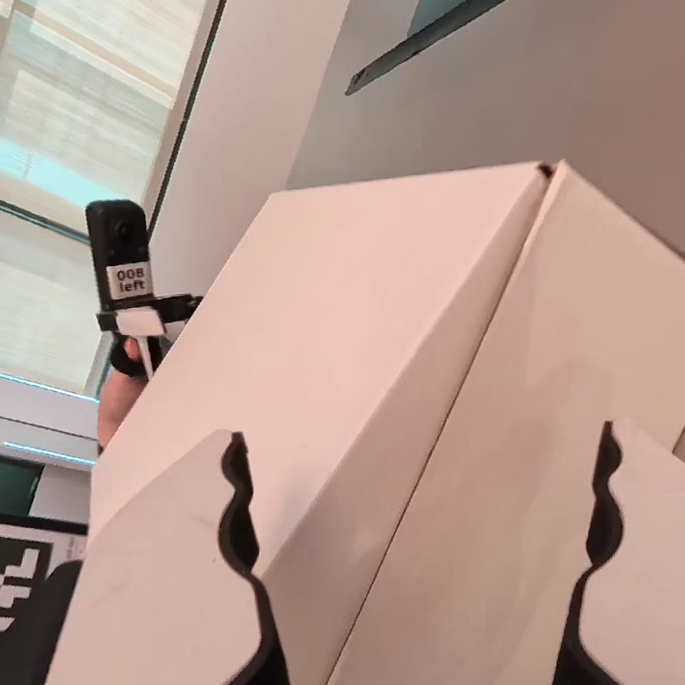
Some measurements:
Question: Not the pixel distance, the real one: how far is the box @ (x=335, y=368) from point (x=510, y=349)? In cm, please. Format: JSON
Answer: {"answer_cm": 5.7}

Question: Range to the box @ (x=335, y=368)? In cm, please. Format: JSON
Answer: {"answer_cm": 18.6}

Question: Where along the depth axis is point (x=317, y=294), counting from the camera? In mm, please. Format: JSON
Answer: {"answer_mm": 236}

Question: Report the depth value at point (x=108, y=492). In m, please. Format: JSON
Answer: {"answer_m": 0.340}

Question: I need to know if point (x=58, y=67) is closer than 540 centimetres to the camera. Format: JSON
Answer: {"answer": true}

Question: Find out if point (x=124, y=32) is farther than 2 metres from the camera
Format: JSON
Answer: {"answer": true}

